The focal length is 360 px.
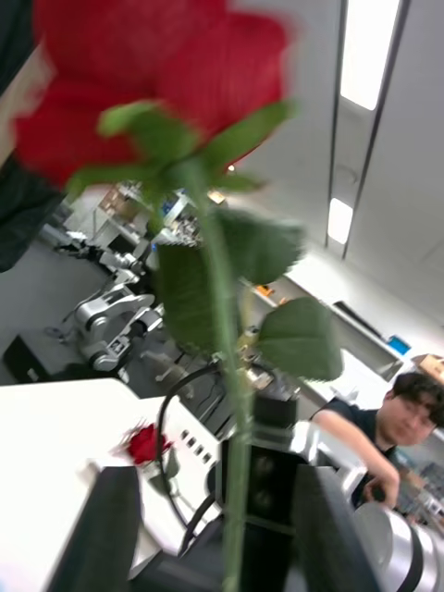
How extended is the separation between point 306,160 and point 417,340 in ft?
10.154

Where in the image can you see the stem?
(240,446)

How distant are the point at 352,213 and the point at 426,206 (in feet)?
3.622

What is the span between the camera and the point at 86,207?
666.2 cm

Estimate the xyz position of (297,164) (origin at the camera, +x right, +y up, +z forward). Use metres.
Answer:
(0.931, 1.593, 4.356)

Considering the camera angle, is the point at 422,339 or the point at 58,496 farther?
the point at 422,339

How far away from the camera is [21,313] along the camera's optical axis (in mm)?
2891

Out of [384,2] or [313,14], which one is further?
[313,14]

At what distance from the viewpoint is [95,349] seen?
222.1 cm

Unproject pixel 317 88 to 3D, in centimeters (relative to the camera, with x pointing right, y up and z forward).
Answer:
(83.6, 178.2, 307.6)

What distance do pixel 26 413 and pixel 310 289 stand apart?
5.404 m

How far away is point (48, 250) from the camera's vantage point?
5186 mm

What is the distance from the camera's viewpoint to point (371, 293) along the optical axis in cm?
555.6

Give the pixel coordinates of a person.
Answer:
[388,435]

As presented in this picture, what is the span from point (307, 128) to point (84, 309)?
9.442 feet

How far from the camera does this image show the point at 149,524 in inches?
23.33

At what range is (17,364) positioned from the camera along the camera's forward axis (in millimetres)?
2104

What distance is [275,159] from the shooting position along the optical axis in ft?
15.107

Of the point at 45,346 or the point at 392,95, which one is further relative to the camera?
the point at 392,95
